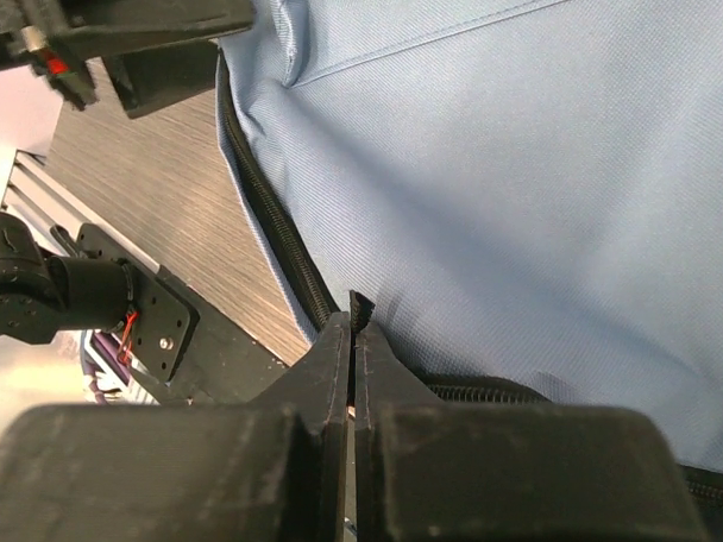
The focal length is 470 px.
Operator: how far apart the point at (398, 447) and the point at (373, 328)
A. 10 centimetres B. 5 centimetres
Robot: A
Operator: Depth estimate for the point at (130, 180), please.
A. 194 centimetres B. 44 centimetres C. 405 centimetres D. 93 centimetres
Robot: B
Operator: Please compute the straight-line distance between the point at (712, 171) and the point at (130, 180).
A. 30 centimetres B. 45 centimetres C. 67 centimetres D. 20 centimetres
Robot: B
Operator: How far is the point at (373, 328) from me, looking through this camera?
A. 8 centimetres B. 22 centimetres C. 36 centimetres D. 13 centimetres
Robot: D
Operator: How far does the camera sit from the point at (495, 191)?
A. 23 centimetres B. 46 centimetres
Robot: A
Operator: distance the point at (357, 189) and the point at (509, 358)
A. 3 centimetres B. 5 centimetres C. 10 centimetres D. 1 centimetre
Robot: C
